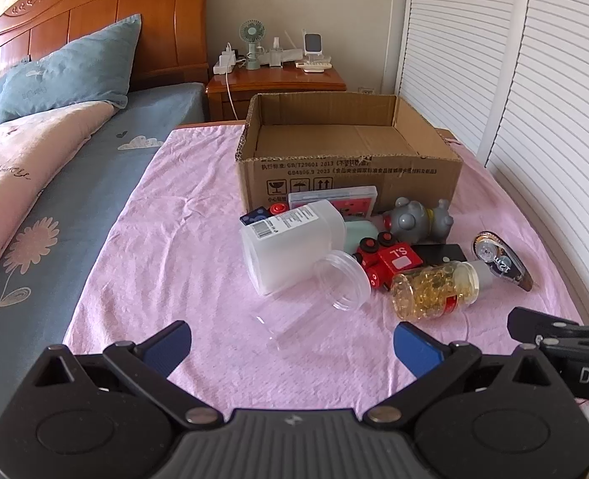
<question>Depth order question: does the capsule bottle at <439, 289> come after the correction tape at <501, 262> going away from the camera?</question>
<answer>No</answer>
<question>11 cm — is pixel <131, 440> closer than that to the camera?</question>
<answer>Yes</answer>
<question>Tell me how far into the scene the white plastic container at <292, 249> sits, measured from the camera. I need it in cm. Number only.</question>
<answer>25.3</answer>
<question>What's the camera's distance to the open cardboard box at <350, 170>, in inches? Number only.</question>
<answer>12.4</answer>
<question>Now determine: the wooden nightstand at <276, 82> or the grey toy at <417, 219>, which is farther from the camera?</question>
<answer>wooden nightstand</answer>
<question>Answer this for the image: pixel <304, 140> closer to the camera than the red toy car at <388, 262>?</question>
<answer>No</answer>
